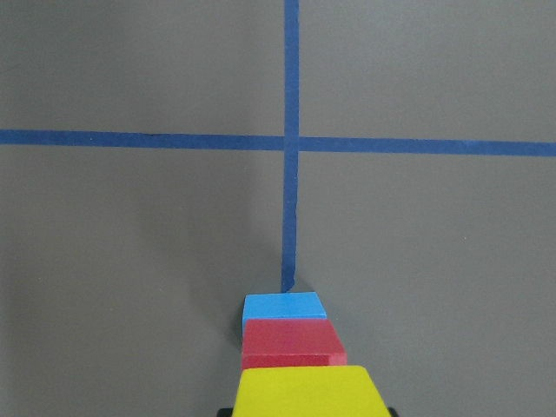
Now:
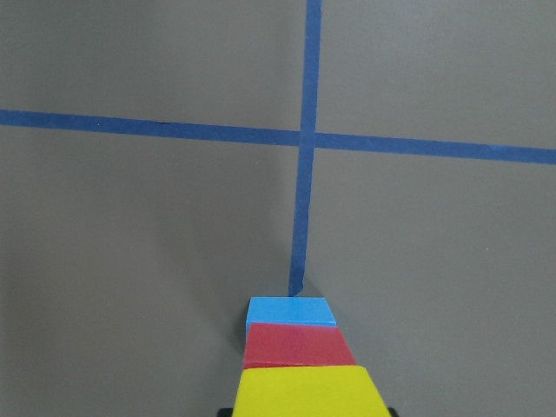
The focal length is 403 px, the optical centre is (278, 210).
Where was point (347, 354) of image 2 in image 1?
[340, 345]
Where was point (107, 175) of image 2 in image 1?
[102, 186]
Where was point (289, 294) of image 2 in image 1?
[282, 290]
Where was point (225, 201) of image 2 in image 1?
[216, 205]
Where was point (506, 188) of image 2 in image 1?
[481, 181]
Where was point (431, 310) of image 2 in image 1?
[416, 298]
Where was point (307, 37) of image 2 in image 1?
[286, 47]
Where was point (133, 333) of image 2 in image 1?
[135, 335]
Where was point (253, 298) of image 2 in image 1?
[248, 296]
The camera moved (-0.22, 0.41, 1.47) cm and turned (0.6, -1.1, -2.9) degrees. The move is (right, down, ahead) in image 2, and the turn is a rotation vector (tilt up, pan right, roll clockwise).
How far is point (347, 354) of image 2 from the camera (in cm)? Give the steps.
Match in image 1: (340, 345)
Lens distortion: small
Without the rotation = (340, 345) rotated by (-0.6, 1.1, 2.9) degrees = (341, 353)
Disparity in x = 341 - 347 = -6 px, too small to triangulate
Estimated depth ≈ 18.3 cm
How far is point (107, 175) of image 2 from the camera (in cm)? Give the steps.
Match in image 1: (102, 186)
Lens distortion: small
Without the rotation = (102, 186) rotated by (-0.6, 1.1, 2.9) degrees = (113, 182)
Disparity in y = 182 - 175 = 7 px, too small to triangulate
Estimated depth ≈ 26.3 cm
